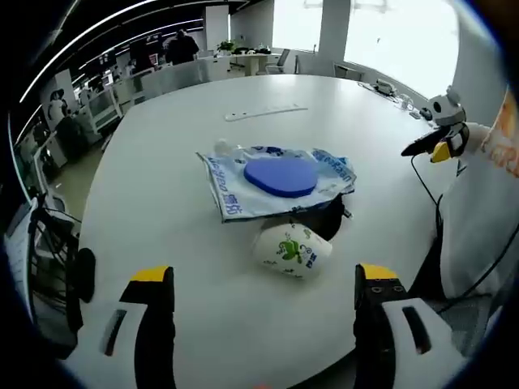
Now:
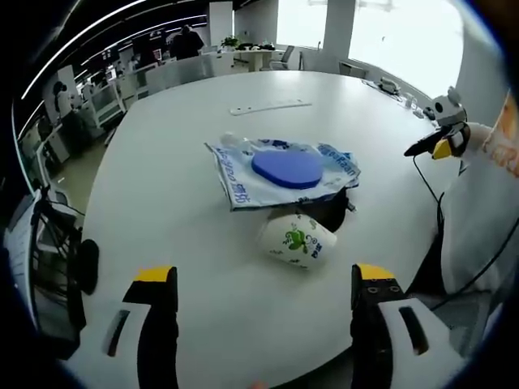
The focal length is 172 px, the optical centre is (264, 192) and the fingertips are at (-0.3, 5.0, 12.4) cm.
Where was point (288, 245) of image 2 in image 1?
[282, 256]
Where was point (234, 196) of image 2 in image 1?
[226, 207]
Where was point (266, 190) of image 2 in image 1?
[258, 200]
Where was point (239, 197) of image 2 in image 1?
[231, 208]
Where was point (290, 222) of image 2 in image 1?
[284, 232]
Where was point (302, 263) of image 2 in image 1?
[297, 273]
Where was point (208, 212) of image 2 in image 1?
[203, 219]
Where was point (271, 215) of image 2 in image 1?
[264, 225]
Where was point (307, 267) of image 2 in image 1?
[302, 276]
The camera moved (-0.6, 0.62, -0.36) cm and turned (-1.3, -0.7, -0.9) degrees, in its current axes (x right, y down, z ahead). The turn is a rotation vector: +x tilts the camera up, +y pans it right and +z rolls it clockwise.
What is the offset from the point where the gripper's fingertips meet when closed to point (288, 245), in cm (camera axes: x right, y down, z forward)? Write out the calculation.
Match in image 1: (282, 256)
Lens distortion: small
With the camera's turn undone = (282, 256) rotated by (1.3, 0.7, 0.9) degrees = (283, 252)
Parallax in y = 252 - 245 = 7 px, too small to triangulate
Depth ≈ 17.9 cm
Right of the camera ≈ 2.6 cm
Down from the camera ≈ 5.8 cm
From the fingertips = (right, down, depth) - fingertips = (2.6, 5.8, 17.9) - (-0.3, 5.0, 12.4) = (2.9, 0.8, 5.5) cm
Would the fingertips close on that exact spot? no
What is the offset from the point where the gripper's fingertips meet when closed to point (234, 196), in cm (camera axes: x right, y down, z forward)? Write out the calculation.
Match in image 1: (226, 207)
Lens distortion: small
With the camera's turn undone = (226, 207) rotated by (1.3, 0.7, 0.9) degrees = (228, 202)
Parallax in x = 228 - 234 = -6 px, too small to triangulate
Depth ≈ 16.6 cm
Right of the camera = (x - centre x) × depth / focal length = (234 - 264) × 16.6 / 172 = -2.9 cm
Down from the camera = (y - centre y) × depth / focal length = (196 - 192) × 16.6 / 172 = 0.4 cm
From the fingertips = (right, down, depth) - fingertips = (-2.9, 0.4, 16.6) - (-0.3, 5.0, 12.4) = (-2.6, -4.6, 4.2) cm
Would the fingertips close on that exact spot? no
